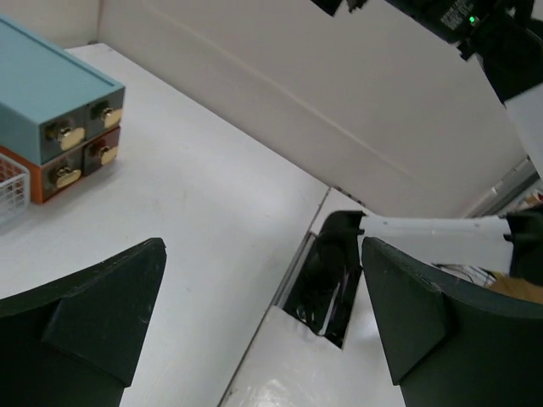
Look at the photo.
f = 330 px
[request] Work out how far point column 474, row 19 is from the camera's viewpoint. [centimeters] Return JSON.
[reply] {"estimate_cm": 30.5}
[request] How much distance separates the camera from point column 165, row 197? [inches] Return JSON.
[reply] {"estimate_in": 23.2}
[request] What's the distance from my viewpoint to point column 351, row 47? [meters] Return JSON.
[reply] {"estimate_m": 0.667}
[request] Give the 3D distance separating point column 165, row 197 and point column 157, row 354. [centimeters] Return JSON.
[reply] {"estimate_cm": 27.5}
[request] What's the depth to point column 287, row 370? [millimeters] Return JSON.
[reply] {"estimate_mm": 464}
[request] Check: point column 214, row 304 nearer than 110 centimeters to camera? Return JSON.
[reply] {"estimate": true}
